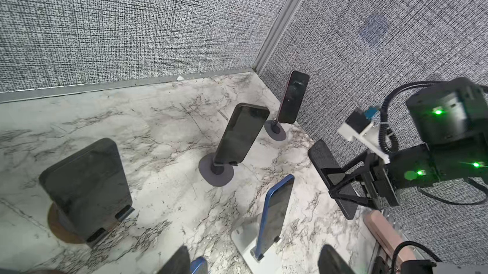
With the grey round stand at pixel <217, 174> as reference, camera depth of the blue phone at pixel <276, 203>: closer.
Best lateral move for the gripper to line up with the grey round stand at pixel <217, 174>: left.
Vertical direction in the photo, the grey round stand at pixel <217, 174> to the white stand at pixel <244, 230>: down.
The gripper backs away from the white stand at pixel <244, 230> by moving to the right.
Going from the white stand at pixel <244, 230> to the blue phone at pixel <276, 203> in camera left/right, up/down and forward/back terms: 5.4 cm right, 8.0 cm up and 9.6 cm back.
